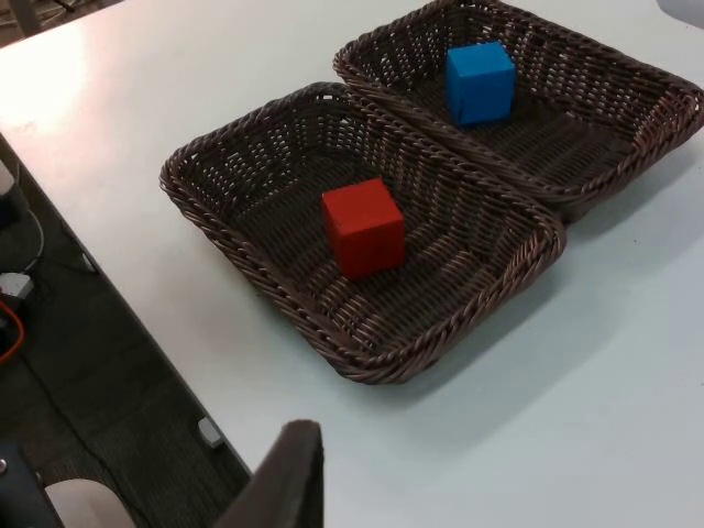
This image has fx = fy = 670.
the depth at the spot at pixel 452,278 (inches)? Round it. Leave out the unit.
20
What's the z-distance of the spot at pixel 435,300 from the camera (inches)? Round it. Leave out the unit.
19
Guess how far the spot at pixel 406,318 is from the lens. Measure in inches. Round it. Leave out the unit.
19
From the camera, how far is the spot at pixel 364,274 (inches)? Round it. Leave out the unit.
20
